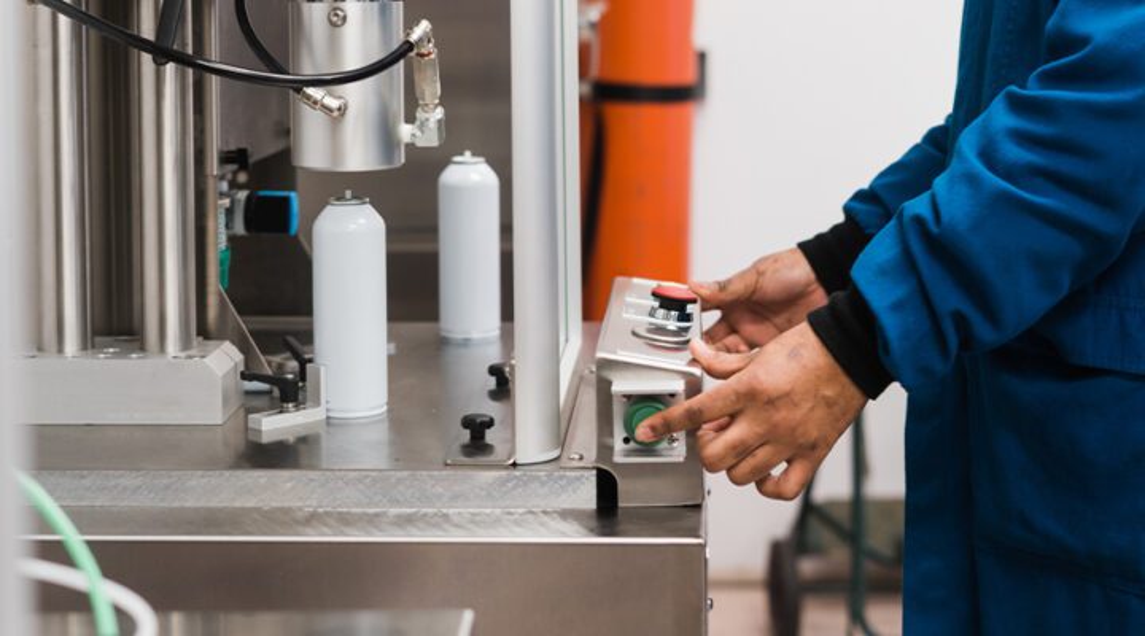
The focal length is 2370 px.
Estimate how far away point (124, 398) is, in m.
1.780
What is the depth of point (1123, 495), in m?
1.691
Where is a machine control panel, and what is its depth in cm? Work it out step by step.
Location: (646, 363)
Edge pixels: (638, 461), (654, 280)
Apparent size = sqrt((654 - 638)^2 + (461 - 280)^2) = 182 px
Real size ≈ 13.1 cm
Depth = focal length * real size / apparent size = 2370 * 13.1 / 182 = 170.6 cm
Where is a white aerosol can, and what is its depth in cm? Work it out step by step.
Location: (352, 307)
Edge pixels: (347, 191), (355, 417)
Apparent size = sqrt((355 - 347)^2 + (417 - 191)^2) = 226 px
Real size ≈ 17.3 cm
Depth = focal length * real size / apparent size = 2370 * 17.3 / 226 = 181.4 cm
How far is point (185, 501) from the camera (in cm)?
165.7
